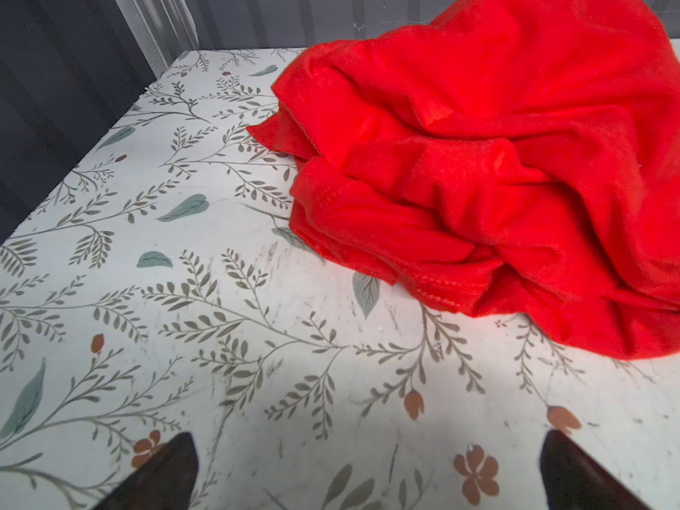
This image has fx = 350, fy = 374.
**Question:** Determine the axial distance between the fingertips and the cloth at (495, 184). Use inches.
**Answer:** Approx. 2.6in.

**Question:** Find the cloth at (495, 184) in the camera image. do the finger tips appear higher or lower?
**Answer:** Lower.

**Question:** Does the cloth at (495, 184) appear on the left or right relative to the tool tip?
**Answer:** Right.

